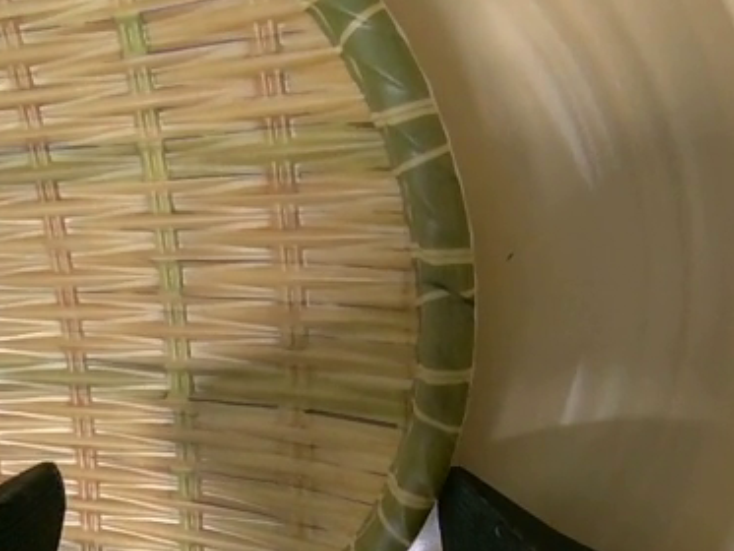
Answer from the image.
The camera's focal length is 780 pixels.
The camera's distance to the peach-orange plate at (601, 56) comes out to 5.1 in.
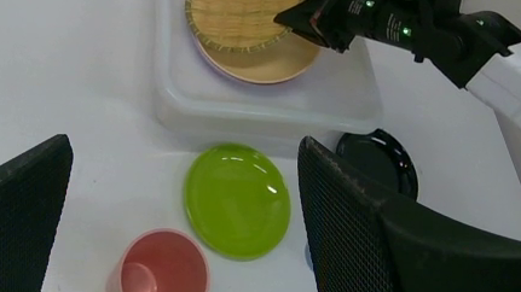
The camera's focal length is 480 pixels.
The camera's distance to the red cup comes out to 20.1 in.
